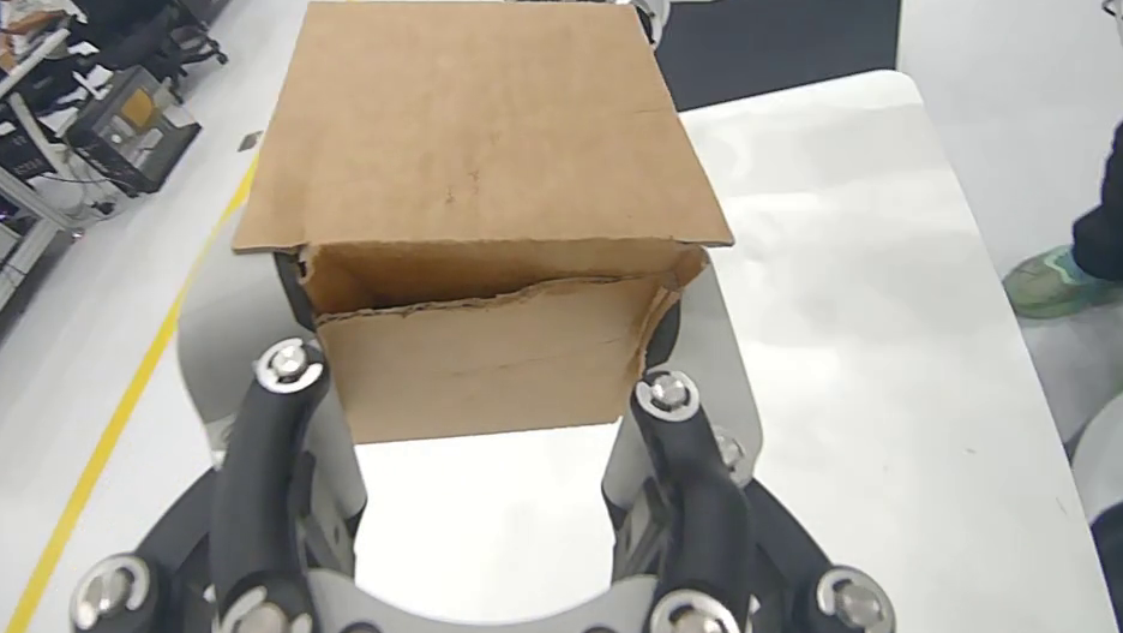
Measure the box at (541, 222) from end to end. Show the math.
True span ≈ 8.3 cm
Edge pixels: (239, 222), (726, 222)
Span in pixels = 726 - 239 = 487 px
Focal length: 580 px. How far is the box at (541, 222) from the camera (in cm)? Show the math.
Distance from the camera = focal length × true span / span in pixels = 580 × 8.3 / 487 = 9.9 cm
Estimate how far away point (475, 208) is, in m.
0.097
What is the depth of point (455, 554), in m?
0.478
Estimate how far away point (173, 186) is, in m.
2.789
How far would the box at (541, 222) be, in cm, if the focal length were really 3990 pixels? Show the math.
Distance from the camera = focal length × true span / span in pixels = 3990 × 8.3 / 487 = 68.0 cm
